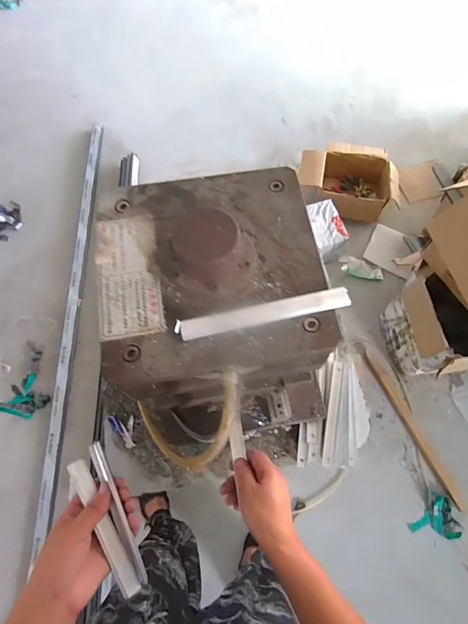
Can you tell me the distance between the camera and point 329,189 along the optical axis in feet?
6.000

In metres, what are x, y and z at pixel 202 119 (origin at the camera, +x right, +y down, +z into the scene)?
(-0.172, -1.089, 2.132)

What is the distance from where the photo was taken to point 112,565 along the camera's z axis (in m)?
0.388

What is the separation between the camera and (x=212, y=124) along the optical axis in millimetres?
2114

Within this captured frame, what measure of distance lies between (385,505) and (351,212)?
1285mm

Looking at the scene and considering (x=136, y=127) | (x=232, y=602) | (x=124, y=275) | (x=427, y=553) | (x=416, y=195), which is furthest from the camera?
(x=136, y=127)

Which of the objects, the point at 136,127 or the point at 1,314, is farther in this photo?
the point at 136,127

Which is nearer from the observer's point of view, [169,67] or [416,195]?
[416,195]

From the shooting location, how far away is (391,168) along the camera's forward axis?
1716mm

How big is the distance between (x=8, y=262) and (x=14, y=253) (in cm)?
5.2

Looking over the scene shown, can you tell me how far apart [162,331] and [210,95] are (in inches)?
89.76

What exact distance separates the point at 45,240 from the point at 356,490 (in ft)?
5.985

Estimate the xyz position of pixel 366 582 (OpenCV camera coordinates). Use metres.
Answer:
(0.509, 1.032, 1.278)

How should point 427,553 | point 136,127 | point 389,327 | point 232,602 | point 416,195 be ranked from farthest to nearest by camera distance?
point 136,127 → point 416,195 → point 389,327 → point 427,553 → point 232,602

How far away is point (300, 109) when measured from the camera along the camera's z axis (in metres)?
2.148

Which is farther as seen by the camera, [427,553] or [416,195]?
[416,195]

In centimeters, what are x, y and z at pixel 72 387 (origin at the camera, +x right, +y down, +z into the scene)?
(-64.7, 30.9, 147.2)

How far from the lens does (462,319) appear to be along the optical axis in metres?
1.400

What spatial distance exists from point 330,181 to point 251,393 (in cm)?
165.5

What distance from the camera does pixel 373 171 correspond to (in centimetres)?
175.2

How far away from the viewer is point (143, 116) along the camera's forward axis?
6.983 feet

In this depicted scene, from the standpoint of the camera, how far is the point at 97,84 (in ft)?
7.033

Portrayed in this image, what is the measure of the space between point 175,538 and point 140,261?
1.018 meters
